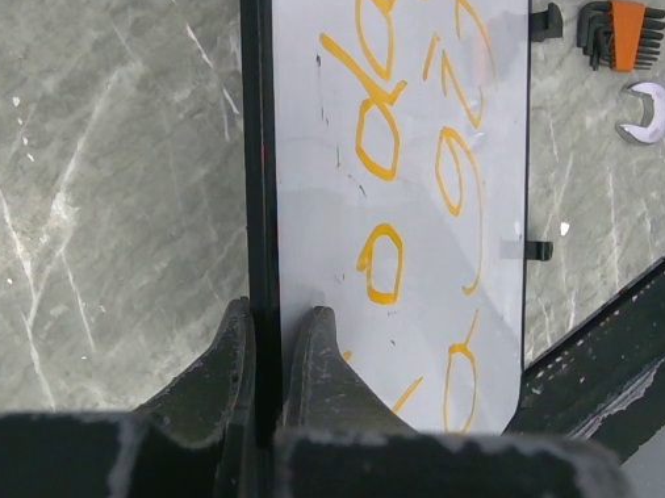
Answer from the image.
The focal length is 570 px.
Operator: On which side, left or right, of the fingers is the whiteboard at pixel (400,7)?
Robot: Right.
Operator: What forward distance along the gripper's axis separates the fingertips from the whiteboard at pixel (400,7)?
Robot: About 9.5 cm.
